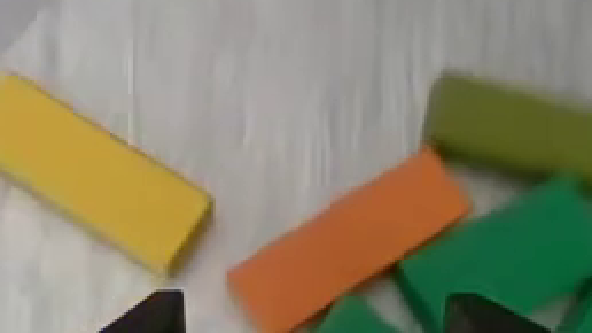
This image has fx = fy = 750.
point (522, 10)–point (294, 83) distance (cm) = 8.5
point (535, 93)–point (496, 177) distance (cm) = 3.6
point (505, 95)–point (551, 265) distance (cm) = 5.4
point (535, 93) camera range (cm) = 25.8
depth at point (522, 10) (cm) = 26.8
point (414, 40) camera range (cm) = 25.8
